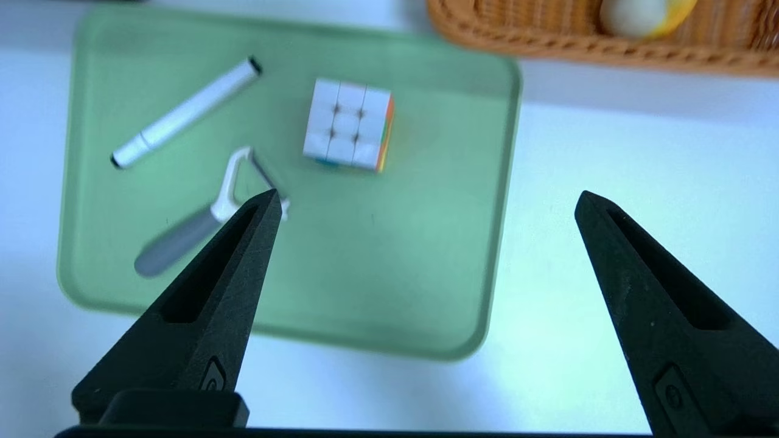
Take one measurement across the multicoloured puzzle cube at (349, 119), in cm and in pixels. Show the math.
Physical size ≈ 5.8 cm
Opposite edges: (342, 164), (356, 84)
Apparent size = √((356 − 342)² + (164 − 84)²) = 81 px
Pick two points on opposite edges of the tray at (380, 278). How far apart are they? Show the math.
Physical size ≈ 39.1 cm
Opposite edges: (66, 152), (503, 206)
Apparent size = √((503 − 66)² + (206 − 152)²) = 440 px
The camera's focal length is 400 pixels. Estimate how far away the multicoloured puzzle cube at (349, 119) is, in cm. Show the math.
Distance from the camera = focal length × physical size / apparent size = 400 × 5.8 / 81 = 28.6 cm
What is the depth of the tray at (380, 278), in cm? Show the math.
Distance from the camera = focal length × physical size / apparent size = 400 × 39.1 / 440 = 35.5 cm
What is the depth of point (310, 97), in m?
0.339
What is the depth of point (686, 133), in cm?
32.8
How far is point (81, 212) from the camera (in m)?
0.353
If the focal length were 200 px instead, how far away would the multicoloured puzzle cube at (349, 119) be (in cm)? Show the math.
Distance from the camera = focal length × physical size / apparent size = 200 × 5.8 / 81 = 14.3 cm
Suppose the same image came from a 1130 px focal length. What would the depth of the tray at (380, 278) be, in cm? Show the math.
Distance from the camera = focal length × physical size / apparent size = 1130 × 39.1 / 440 = 100.4 cm
